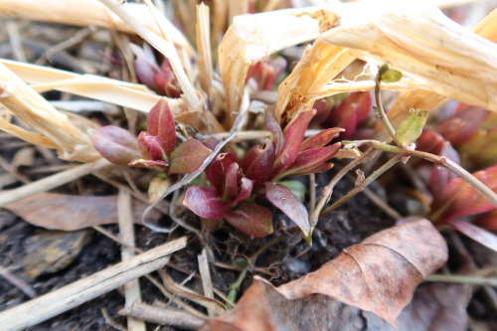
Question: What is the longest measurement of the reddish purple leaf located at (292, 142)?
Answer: 2.5 cm

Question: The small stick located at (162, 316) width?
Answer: 0.6 cm

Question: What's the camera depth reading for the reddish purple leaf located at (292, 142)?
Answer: 14.5 cm

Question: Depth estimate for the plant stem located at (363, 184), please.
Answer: 14.5 cm

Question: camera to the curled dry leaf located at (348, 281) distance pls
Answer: 14.0 cm

